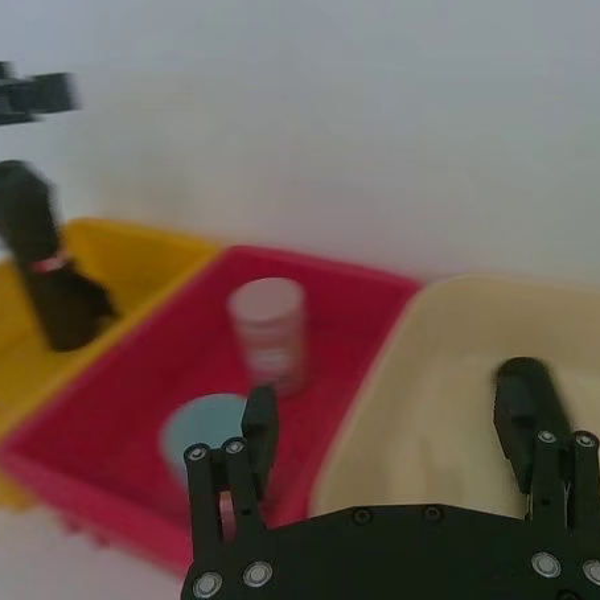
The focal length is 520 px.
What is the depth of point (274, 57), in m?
0.383
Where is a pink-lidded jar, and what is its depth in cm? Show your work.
Location: (264, 308)
Opposite edges: (238, 336), (304, 336)
Span in the image = 304 - 238 = 66 px
True span ≈ 4.7 cm
Distance from the camera = focal length * true span / span in the image = 520 * 4.7 / 66 = 37.0 cm
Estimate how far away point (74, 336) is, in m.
0.451
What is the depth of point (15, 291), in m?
0.465
